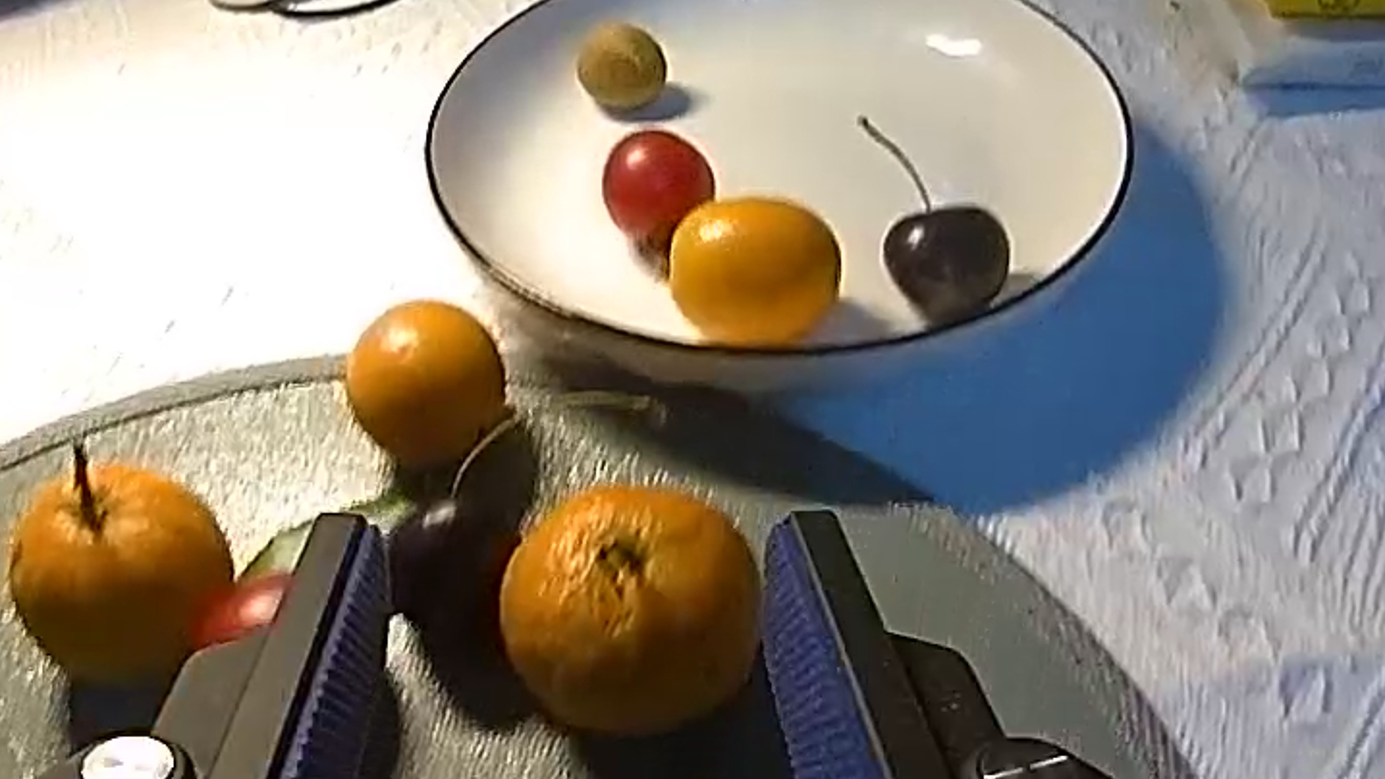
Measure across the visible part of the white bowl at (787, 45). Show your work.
True size: about 17.0 cm
Edges: (429, 168), (1129, 168)
Apparent size = 1129 - 429 = 700 px
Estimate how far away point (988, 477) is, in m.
0.232
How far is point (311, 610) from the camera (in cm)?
10.0
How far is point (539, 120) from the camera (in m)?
0.331
